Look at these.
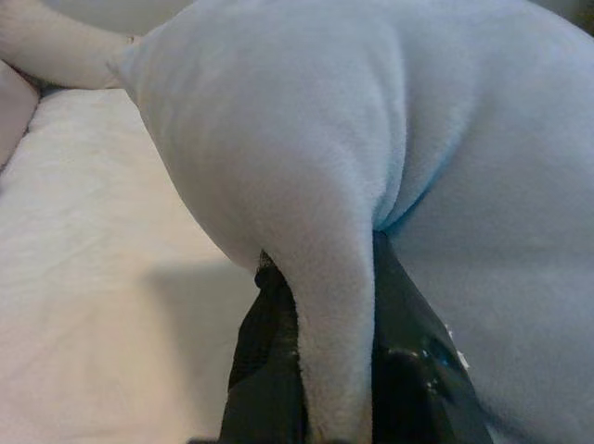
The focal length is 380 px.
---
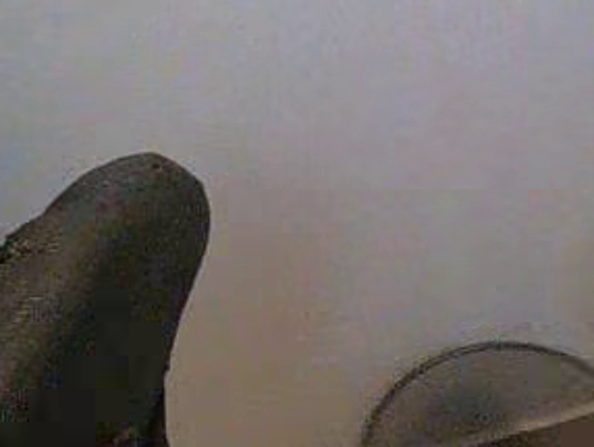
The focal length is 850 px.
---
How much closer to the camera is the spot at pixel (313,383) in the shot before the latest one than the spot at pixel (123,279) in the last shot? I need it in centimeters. 2.0 cm
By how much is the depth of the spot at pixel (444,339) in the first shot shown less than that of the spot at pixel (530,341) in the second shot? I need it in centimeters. 79.3 cm
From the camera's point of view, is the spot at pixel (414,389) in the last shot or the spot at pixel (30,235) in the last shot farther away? The spot at pixel (414,389) in the last shot
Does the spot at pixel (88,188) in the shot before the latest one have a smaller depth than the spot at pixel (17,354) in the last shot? No
